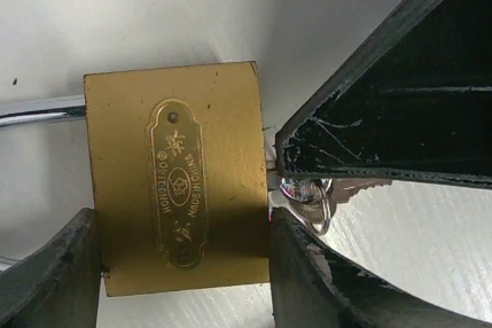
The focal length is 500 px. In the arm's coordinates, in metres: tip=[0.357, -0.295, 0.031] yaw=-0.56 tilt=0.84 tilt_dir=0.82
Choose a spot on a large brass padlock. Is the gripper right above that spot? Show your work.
Large brass padlock: pixel (171, 117)
Going straight down, the gripper lands at: (188, 218)
Offset right in the image ~ -0.006 m
Offset up in the image ~ 0.030 m
Image right, in the arm's axes = (cos(yaw), sin(yaw)) = (cos(-0.56), sin(-0.56)) = (0.847, -0.531)
Image up, in the arm's axes = (-sin(yaw), cos(yaw)) = (0.531, 0.847)
Move = offset right * image right + offset up * image up = -0.006 * (0.847, -0.531) + 0.030 * (0.531, 0.847) = (0.011, 0.029) m
New position = tip + move = (0.357, -0.295) + (0.011, 0.029) = (0.368, -0.266) m
Distance to move = sqrt(0.011**2 + 0.029**2) = 0.031 m
Lined up (within 0.02 m)? 0.031 >= 0.02, so no
